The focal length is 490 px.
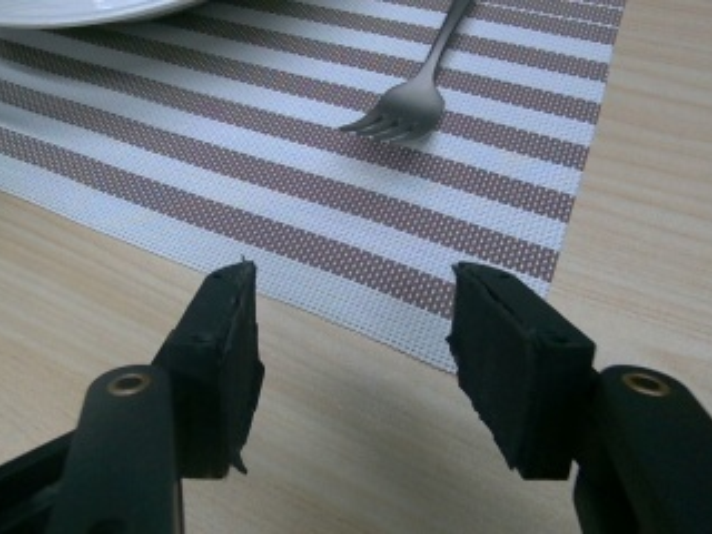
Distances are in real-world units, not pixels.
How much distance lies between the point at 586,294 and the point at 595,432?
85mm

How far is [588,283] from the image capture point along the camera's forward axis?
14.7cm

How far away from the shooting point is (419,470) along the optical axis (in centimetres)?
12.2

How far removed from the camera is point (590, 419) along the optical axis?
0.070 m

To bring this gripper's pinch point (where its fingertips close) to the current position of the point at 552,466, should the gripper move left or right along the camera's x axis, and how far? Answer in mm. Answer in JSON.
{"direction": "right", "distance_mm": 31}

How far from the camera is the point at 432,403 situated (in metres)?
0.130

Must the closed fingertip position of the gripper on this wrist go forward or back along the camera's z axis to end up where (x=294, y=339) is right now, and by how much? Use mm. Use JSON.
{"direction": "forward", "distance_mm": 26}

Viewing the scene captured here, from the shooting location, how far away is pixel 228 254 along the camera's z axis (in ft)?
0.501

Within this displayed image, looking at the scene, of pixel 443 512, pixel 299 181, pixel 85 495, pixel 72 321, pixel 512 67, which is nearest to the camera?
pixel 85 495

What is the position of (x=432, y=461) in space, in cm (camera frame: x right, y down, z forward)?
(1.9, 4.9, 12.3)

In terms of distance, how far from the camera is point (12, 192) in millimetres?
167

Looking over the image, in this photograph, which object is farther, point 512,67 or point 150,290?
point 512,67

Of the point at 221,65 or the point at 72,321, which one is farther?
the point at 221,65

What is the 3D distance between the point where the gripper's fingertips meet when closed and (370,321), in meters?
0.030

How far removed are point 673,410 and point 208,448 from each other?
0.062 meters

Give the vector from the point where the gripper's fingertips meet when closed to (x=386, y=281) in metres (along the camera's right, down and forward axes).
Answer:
(0.010, -0.002, 0.035)

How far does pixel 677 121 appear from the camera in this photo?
179 mm

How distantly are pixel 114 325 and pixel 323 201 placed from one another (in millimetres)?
77

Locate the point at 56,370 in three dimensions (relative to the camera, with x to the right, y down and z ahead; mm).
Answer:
(-88, 31, 134)

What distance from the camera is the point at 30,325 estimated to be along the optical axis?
0.463ft

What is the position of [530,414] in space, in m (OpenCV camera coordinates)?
(0.025, 0.022, 0.073)

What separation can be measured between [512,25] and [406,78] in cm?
5.5

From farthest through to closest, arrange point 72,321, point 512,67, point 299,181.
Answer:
point 512,67 > point 299,181 > point 72,321

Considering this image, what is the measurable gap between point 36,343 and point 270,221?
0.266 feet

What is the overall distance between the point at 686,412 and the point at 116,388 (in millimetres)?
74

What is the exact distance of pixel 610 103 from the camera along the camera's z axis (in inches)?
7.23

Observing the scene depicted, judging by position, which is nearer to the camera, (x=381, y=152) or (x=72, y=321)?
(x=72, y=321)
